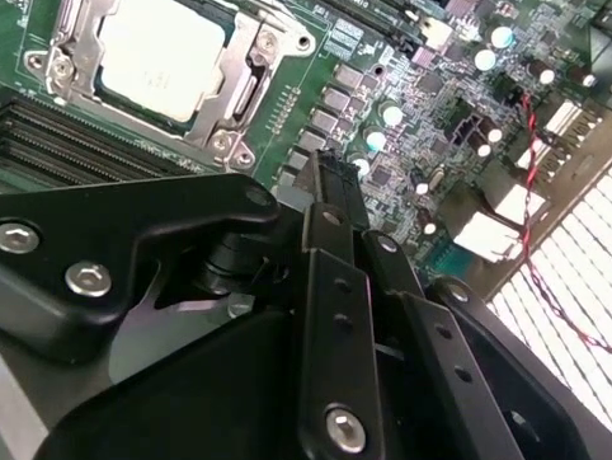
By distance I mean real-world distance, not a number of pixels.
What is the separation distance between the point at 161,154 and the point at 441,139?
12.3 cm

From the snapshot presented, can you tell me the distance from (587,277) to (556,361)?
31mm

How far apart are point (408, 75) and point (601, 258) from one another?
98 mm

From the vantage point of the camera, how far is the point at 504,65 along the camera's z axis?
0.20 m

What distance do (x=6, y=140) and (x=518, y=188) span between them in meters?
0.22

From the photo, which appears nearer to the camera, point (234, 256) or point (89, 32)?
point (234, 256)

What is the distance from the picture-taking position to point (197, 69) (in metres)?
0.19

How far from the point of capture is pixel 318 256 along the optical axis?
0.328 ft

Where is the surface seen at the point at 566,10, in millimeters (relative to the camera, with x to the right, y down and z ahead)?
(100, -84, 190)

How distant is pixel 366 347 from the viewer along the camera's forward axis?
0.271 feet

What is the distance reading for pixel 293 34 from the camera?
0.632 ft

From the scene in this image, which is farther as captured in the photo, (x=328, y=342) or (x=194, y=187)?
(x=194, y=187)

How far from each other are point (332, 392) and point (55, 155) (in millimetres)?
196

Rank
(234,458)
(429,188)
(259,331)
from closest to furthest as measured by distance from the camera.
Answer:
(234,458) → (259,331) → (429,188)

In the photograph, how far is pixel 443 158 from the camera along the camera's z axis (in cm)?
22.3

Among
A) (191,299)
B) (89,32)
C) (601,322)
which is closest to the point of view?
(191,299)

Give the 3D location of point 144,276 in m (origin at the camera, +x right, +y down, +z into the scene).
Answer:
(-0.031, 0.009, 0.094)

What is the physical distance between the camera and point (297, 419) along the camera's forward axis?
0.06m

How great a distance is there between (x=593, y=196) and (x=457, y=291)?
98 mm

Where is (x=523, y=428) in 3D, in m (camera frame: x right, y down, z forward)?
(0.042, 0.038, 0.100)

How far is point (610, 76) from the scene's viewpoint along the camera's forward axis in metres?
0.20

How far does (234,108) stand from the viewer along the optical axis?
0.20 m

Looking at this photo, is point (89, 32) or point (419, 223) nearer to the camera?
point (89, 32)
